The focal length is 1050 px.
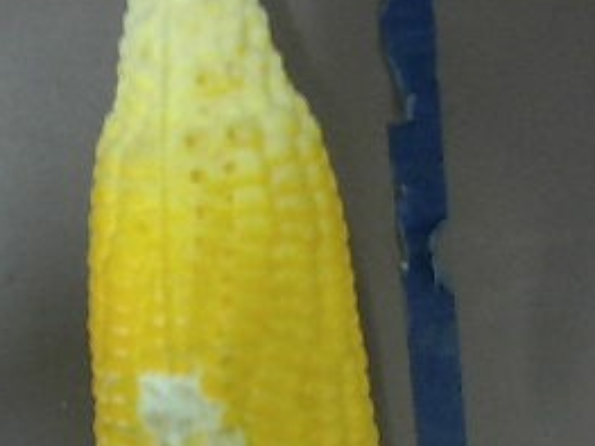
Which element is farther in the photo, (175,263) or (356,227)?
(356,227)

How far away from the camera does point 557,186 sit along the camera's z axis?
199 millimetres

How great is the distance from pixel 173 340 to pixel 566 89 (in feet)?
0.285

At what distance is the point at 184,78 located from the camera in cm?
16.2

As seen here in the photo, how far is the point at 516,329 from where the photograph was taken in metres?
0.202

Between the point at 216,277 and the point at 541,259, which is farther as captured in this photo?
the point at 541,259

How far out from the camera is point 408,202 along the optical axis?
195mm

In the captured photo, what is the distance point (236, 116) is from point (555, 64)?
0.065 meters

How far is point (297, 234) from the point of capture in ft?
0.532

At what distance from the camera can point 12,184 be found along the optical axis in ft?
0.607

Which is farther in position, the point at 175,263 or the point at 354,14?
the point at 354,14

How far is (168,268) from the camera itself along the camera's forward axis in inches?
6.26

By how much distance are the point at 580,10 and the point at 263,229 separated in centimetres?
7.4

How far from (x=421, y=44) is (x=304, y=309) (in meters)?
0.056

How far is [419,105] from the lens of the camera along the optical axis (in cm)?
19.3

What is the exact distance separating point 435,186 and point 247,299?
0.052 meters

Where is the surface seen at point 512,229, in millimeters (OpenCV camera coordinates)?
(39, 2, 199)

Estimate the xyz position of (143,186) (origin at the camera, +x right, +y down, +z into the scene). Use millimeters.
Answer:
(-24, -6, 161)

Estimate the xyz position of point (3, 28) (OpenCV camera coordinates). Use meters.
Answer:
(-0.051, -0.033, 0.181)

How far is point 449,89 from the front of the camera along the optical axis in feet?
0.633

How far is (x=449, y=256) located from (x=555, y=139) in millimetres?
28
